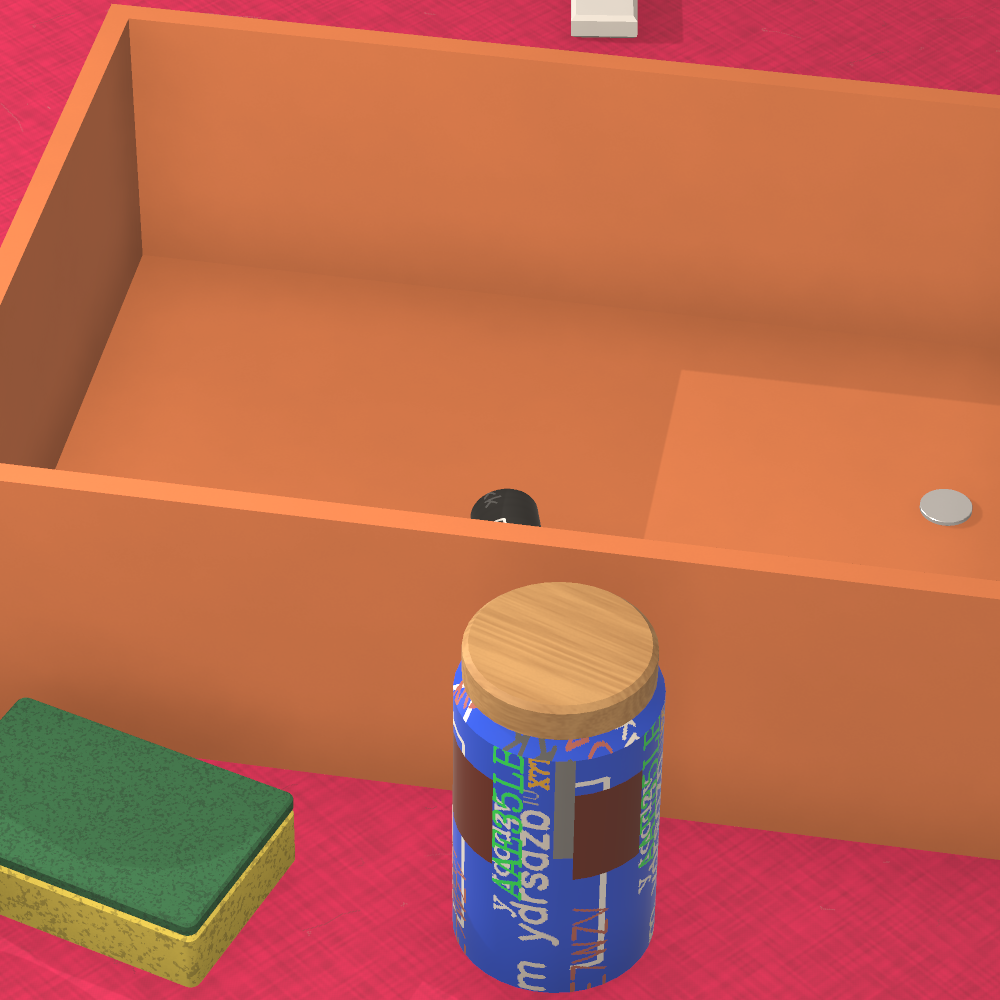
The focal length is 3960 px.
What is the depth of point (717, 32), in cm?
180.0
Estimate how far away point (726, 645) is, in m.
1.352
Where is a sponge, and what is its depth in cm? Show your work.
Pixel: (132, 842)
Endpoints: (89, 948), (163, 747)
Size in pixels = √((163 - 89)² + (948 - 747)²) = 214 px
Physical size ≈ 7.8 cm
Distance from the camera = focal length · physical size / size in pixels = 3960 · 7.8 / 214 = 144.3 cm
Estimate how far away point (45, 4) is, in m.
1.812
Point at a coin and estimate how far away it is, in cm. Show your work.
Pixel: (946, 507)
Endpoints: (920, 507), (972, 507)
Size in pixels = 972 - 920 = 52 px
Physical size ≈ 2.0 cm
Distance from the camera = focal length · physical size / size in pixels = 3960 · 2.0 / 52 = 152.3 cm
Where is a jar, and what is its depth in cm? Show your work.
Pixel: (556, 787)
Endpoints: (453, 786), (660, 788)
Size in pixels = √((660 - 453)² + (788 - 786)²) = 207 px
Physical size ≈ 6.8 cm
Distance from the camera = focal length · physical size / size in pixels = 3960 · 6.8 / 207 = 130.1 cm
